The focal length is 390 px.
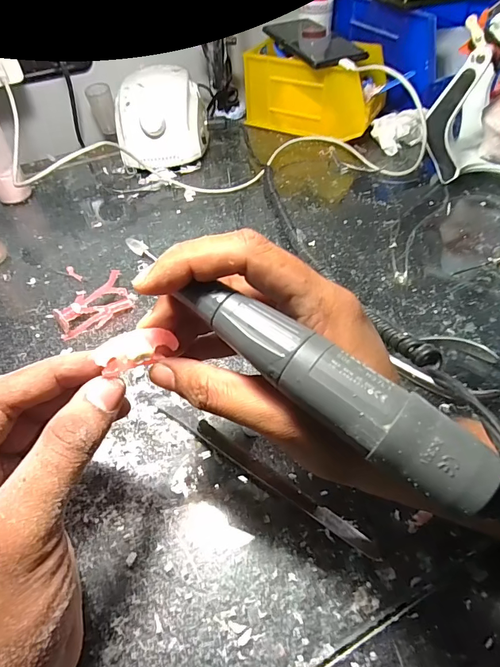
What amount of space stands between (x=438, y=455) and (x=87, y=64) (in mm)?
611

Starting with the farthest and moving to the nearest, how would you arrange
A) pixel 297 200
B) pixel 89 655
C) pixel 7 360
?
pixel 297 200 > pixel 7 360 > pixel 89 655

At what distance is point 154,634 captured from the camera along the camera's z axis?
197 mm

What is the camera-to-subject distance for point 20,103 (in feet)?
1.639

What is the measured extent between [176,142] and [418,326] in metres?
0.347

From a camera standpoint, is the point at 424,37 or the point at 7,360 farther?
the point at 424,37

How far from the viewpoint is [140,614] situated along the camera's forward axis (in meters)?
0.202

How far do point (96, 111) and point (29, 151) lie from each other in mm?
118

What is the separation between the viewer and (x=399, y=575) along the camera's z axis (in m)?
0.213

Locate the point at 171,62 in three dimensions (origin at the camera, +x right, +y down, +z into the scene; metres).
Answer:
(-0.103, -0.355, 0.517)

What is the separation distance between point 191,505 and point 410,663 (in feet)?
0.440

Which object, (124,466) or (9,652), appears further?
(124,466)

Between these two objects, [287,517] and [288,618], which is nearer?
[288,618]

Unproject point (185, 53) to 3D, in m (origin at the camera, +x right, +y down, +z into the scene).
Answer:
(-0.085, -0.370, 0.519)

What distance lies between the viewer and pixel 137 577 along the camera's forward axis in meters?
0.213

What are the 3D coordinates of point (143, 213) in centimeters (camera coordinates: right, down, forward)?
(-11.8, -13.3, 43.5)

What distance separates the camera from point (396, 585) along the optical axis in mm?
210

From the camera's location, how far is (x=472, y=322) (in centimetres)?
32.3

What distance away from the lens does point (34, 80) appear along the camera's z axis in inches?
19.32

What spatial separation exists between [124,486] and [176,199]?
1.054 feet

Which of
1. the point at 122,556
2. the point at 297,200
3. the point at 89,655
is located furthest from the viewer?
the point at 297,200

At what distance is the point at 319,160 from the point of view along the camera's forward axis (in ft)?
1.633

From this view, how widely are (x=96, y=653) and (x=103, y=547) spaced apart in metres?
0.047
